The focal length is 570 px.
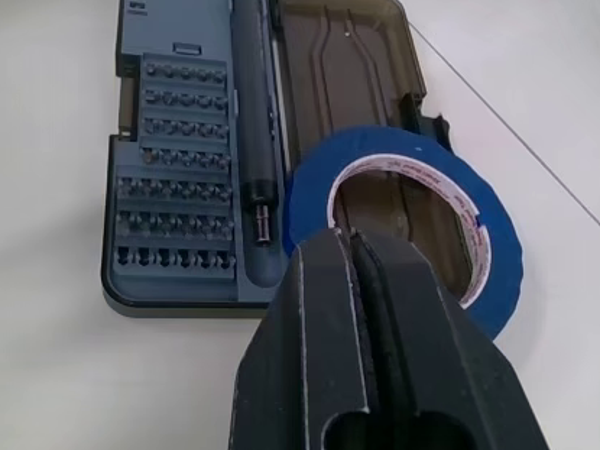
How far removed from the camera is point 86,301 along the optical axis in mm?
218

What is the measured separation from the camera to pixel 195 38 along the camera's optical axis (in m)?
0.287

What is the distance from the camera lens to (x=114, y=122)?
0.261m

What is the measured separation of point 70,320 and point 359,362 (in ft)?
0.586

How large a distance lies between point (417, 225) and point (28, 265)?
16.8 centimetres

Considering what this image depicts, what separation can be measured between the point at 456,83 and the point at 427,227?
5.51 inches

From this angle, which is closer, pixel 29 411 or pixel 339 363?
pixel 339 363

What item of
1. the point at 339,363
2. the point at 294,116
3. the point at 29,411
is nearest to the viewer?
the point at 339,363

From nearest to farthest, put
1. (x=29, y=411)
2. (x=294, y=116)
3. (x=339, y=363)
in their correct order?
(x=339, y=363), (x=29, y=411), (x=294, y=116)

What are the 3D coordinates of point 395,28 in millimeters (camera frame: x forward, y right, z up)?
(346, 57, 119)

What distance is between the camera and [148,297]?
0.694 ft

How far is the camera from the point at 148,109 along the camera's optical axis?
252 mm

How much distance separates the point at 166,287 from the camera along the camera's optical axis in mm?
215

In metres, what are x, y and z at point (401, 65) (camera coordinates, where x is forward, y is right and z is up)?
(0.332, 0.058, 0.092)

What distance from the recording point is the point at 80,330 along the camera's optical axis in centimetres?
21.2

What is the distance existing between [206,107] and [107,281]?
95 mm

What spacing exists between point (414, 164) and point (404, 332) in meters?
0.206

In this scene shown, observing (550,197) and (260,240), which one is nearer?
(260,240)

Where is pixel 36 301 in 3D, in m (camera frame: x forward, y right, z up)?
(0.213, -0.101, -0.029)

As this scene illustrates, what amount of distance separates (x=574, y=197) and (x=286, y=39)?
19.1 cm

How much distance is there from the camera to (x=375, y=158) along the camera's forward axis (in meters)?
0.257

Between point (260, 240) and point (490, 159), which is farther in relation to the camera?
point (490, 159)

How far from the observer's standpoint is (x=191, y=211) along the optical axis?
23.3cm
